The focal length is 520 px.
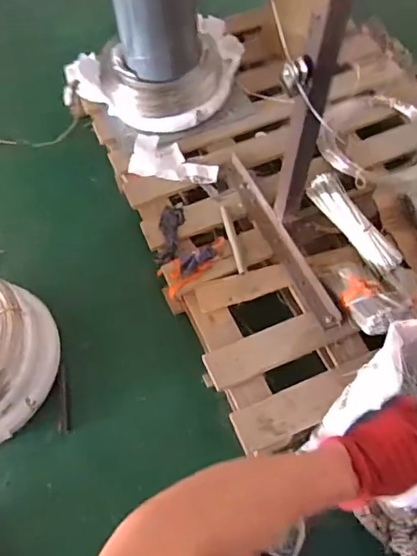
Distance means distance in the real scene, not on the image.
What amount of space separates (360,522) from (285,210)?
751mm

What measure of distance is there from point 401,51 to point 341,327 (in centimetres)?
104.1

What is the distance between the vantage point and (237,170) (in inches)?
60.01

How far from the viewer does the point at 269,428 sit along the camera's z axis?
1220 millimetres

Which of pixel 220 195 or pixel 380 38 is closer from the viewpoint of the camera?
pixel 220 195

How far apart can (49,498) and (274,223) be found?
0.93 m

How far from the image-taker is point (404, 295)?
50.00 inches

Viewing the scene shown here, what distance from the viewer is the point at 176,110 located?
5.237ft

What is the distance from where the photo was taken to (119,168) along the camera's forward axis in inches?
61.86

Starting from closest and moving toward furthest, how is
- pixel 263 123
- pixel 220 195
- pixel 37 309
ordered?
pixel 37 309 → pixel 220 195 → pixel 263 123

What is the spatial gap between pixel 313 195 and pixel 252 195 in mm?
178

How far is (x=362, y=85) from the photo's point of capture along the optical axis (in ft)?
5.87

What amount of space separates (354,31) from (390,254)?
99.1 centimetres

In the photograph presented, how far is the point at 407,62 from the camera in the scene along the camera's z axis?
5.774ft

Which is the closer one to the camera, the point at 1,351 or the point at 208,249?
the point at 1,351

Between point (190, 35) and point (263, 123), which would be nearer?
point (190, 35)

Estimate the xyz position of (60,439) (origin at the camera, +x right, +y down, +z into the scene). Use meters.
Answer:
(-0.389, 0.423, 1.381)

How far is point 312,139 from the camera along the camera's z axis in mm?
1140

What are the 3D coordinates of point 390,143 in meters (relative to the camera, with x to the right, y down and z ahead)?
(0.570, -0.423, 1.625)

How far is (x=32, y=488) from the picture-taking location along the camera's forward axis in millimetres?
1341

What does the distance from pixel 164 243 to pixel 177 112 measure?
0.44 meters

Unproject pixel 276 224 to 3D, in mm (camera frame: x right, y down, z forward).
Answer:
(187, -148, 1438)

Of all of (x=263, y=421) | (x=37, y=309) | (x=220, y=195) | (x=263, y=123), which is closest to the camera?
(x=263, y=421)
